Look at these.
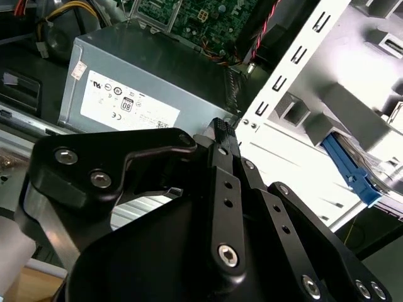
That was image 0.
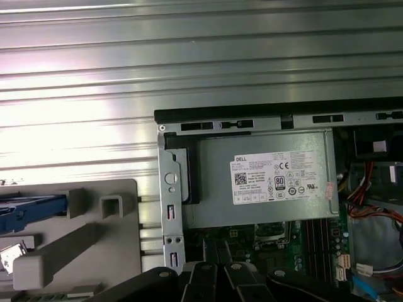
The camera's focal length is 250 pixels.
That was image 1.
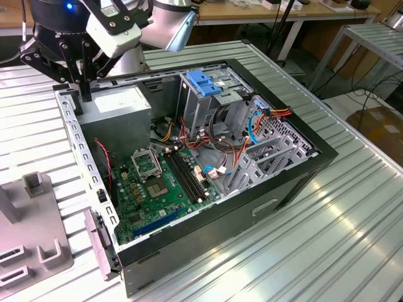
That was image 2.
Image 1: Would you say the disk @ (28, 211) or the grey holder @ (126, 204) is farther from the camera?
The grey holder.
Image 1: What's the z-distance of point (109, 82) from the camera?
37.7 cm.
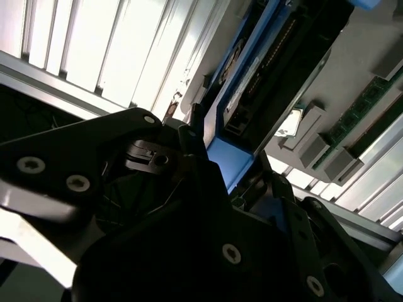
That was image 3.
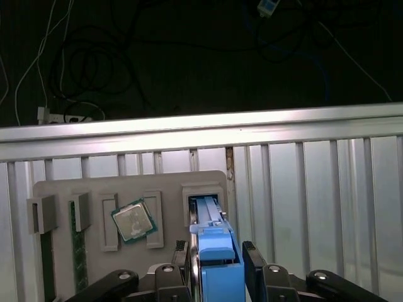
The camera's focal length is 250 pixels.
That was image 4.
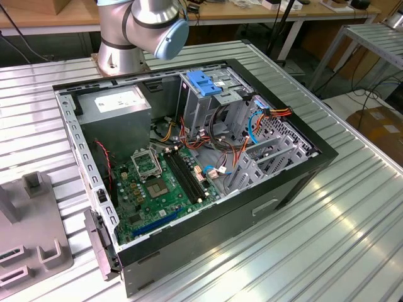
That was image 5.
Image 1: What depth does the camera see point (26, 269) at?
22.0 cm.
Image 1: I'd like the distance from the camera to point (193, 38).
38.3 cm.
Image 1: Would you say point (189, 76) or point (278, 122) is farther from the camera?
Point (189, 76).
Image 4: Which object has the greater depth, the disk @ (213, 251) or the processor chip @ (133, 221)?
The processor chip.
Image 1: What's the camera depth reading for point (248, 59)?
38.3 cm.
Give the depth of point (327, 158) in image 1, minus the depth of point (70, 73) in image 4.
-86.4 cm.
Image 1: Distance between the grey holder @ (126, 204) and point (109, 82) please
18.5 cm.
